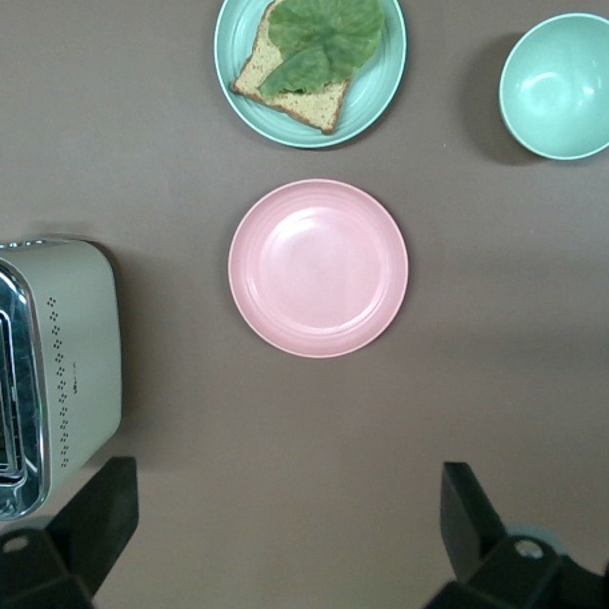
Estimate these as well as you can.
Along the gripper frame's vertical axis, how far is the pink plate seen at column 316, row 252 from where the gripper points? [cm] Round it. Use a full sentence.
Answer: For the arm to point straight at the pink plate seen at column 316, row 252, its up/down shift in the gripper's frame is 7 cm up.
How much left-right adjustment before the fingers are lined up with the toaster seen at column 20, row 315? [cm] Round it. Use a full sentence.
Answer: Centering the tool tip on the toaster seen at column 20, row 315 calls for a sideways translation of 25 cm to the left.
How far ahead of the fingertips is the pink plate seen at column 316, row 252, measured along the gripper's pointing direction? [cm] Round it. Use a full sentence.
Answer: Depth-wise, along the approach, the pink plate seen at column 316, row 252 lies in front of the fingers by 43 cm.
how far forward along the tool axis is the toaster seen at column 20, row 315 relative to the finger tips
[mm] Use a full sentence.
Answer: Ignoring sideways offset, the toaster seen at column 20, row 315 is ahead of the fingertips along the gripper's pointing direction by 273 mm.
